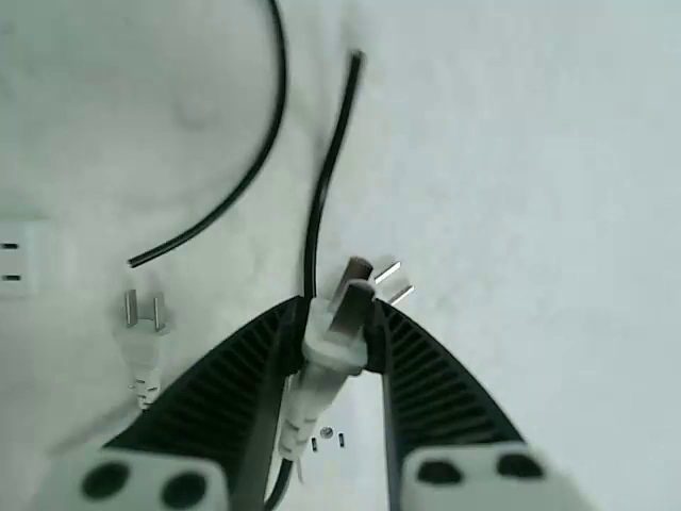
What distance is the outlet socket @ (15, 261) from the camera at? Answer: Depth: 0.195 m.
How far apart, point to point, are the spot at pixel (214, 326) and the white bench @ (553, 159)? Answer: It comes to 0.164 m.
How far does the camera sit from the white bench @ (553, 159)? Answer: It's about 0.208 m away.
Depth to the spot at pixel (512, 27), please. Answer: It's 0.196 m away.
Estimate how far the outlet socket @ (15, 261) lies from the spot at pixel (512, 27) in the physical scene. Answer: roughly 0.224 m
